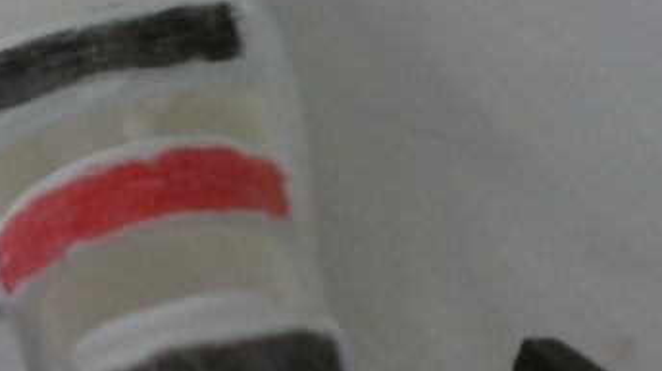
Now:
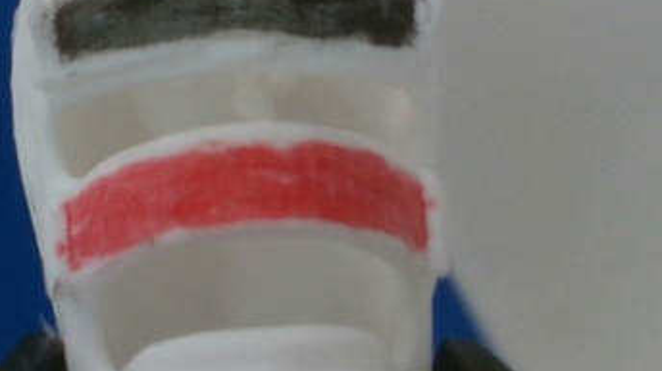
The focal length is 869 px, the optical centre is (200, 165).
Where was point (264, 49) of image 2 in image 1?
moved
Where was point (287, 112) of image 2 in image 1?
moved
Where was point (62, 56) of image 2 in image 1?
moved
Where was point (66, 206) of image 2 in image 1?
moved
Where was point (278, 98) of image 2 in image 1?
moved
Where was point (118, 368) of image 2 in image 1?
moved
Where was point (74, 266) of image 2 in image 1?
moved
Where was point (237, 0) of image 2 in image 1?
moved
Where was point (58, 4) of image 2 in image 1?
moved
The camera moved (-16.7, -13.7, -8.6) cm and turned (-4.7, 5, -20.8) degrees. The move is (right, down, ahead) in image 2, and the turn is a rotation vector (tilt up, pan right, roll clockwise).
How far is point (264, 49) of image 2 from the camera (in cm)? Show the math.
Same point in image 1: it moved, so can't triangulate
Depth by eye: about 10.2 cm
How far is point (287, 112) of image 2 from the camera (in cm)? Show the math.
Same point in image 1: it moved, so can't triangulate
Depth by eye: about 10.4 cm
